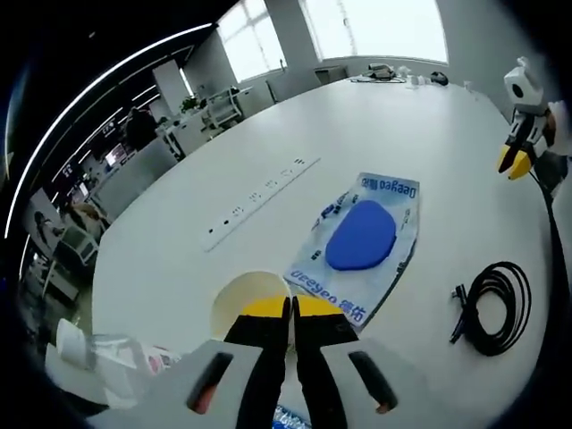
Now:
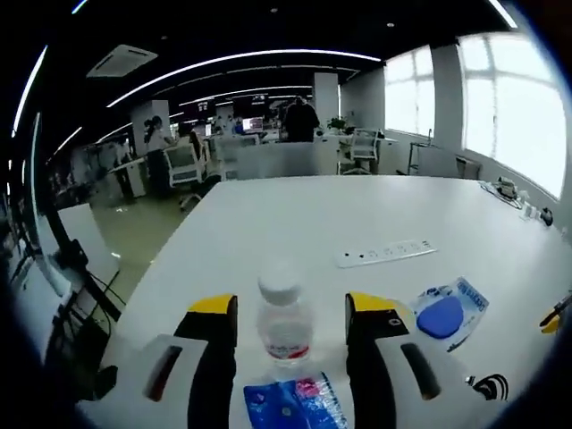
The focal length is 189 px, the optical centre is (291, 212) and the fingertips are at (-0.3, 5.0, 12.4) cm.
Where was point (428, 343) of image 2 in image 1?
[361, 282]
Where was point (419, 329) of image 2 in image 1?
[337, 272]
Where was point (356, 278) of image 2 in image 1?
[228, 252]
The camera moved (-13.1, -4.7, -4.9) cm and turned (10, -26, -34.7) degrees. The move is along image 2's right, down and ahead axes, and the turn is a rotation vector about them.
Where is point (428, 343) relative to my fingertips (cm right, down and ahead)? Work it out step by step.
Match in image 1: (361, 282)
Lens distortion: too large to triangulate
Estimated depth ≈ 17.5 cm
Right of the camera ≈ 20.7 cm
Down from the camera ≈ 19.8 cm
From the fingertips = (right, down, depth) - fingertips = (20.7, 19.8, 17.5) - (-0.3, 5.0, 12.4) = (21.0, 14.8, 5.1) cm
Between the fingers? no
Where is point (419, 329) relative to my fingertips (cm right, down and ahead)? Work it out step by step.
Match in image 1: (337, 272)
Lens distortion: too large to triangulate
Estimated depth ≈ 20.4 cm
Right of the camera ≈ 20.2 cm
Down from the camera ≈ 18.4 cm
From the fingertips = (right, down, depth) - fingertips = (20.2, 18.4, 20.4) - (-0.3, 5.0, 12.4) = (20.5, 13.4, 8.0) cm
Between the fingers? no
